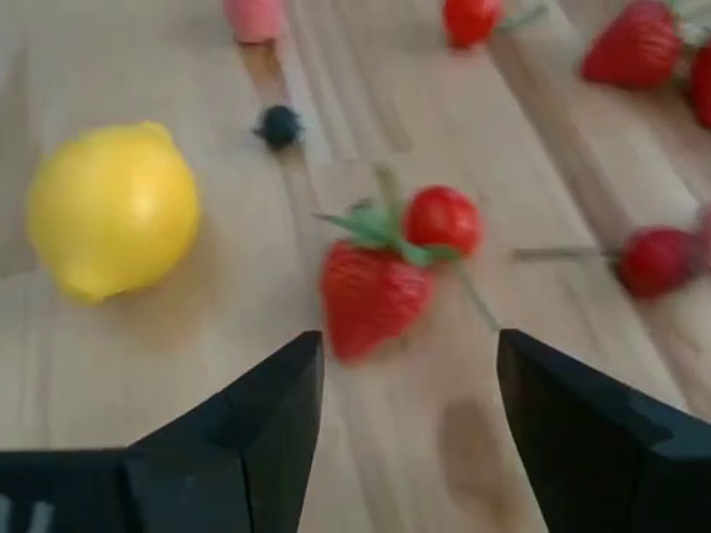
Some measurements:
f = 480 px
Q: The lemon located at column 113, row 209: how wide?
A: roughly 4.5 cm
Q: Measure the strawberry located at column 371, row 298 to the lemon located at column 113, row 209, straight line.
A: ~7.1 cm
